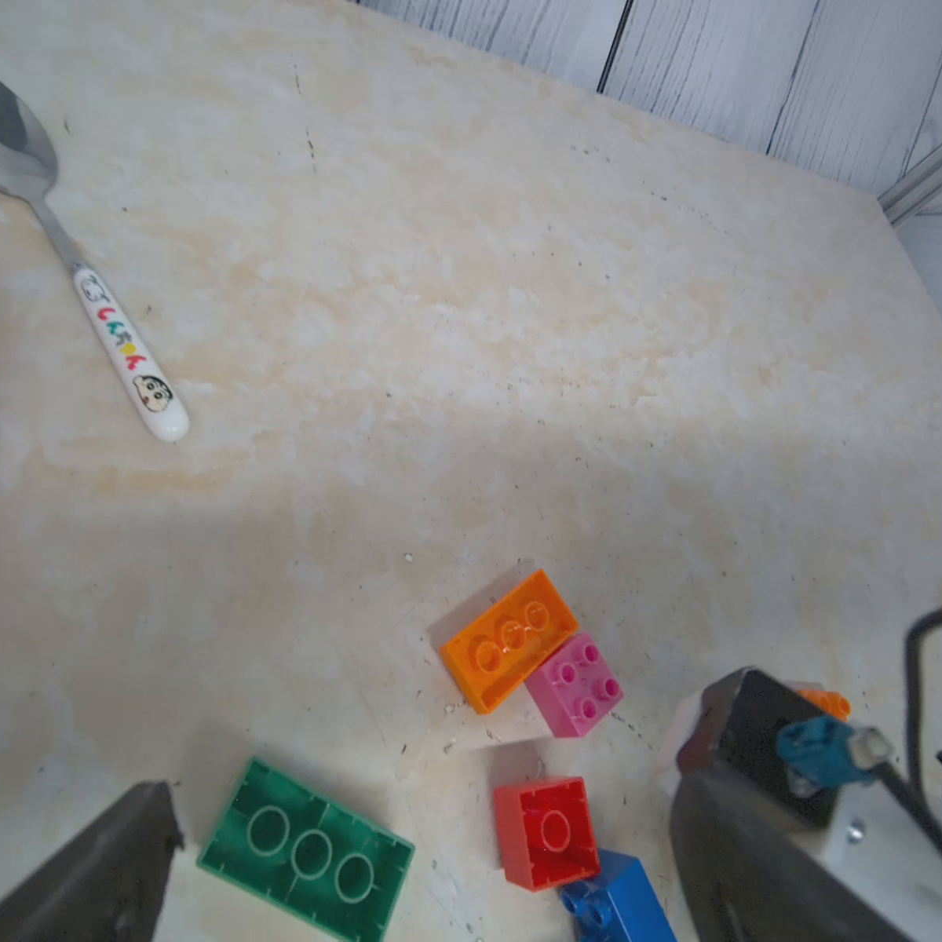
Scanning the image column by column from right to left, which do you reach first, the long green brick located at column 304, row 849 or the pink brick located at column 573, row 684?
1: the long green brick
2: the pink brick
2
In standard image coordinates, is the x value of the long green brick located at column 304, row 849 greater than half the image width?
1: yes
2: no
2
